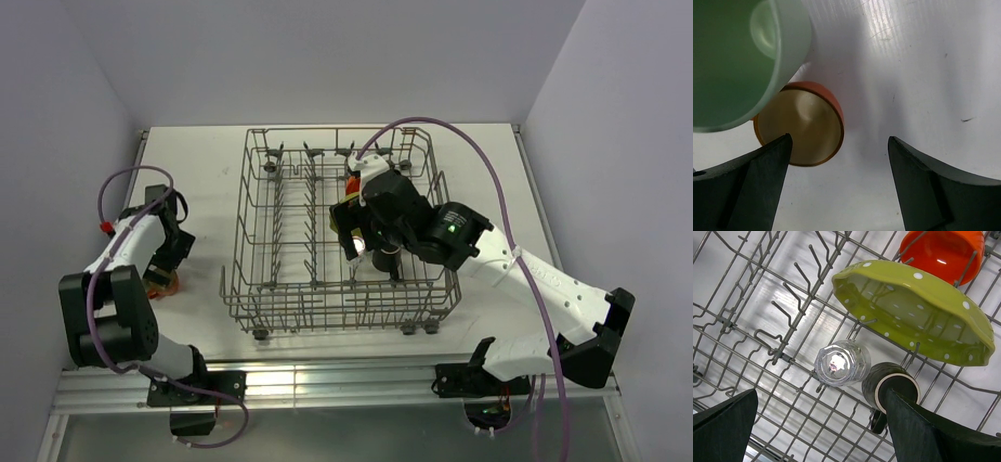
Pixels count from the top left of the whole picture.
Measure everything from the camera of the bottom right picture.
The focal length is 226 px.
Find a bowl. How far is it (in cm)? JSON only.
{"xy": [941, 251], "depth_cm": 33.0}
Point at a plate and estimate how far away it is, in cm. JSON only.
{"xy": [915, 311], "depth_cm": 24.8}
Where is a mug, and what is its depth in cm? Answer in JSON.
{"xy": [874, 381], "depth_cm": 26.5}
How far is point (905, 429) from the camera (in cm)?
11.0
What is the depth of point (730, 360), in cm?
39.4
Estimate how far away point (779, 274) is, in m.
0.39
